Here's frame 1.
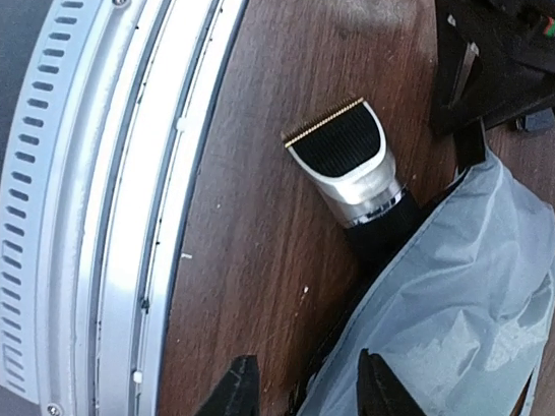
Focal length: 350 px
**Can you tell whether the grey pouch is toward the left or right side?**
right

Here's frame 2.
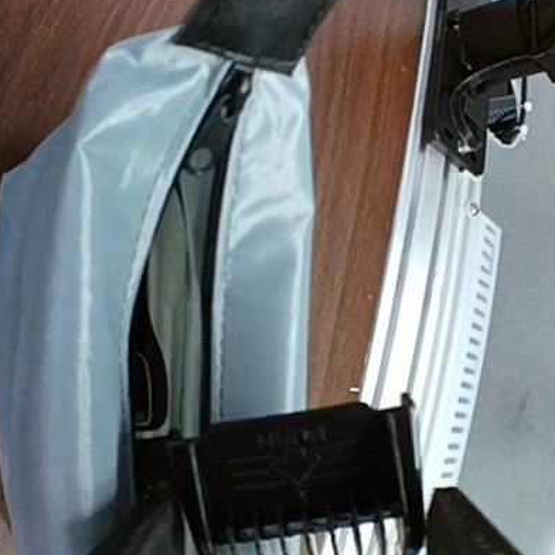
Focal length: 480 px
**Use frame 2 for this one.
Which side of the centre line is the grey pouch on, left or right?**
left

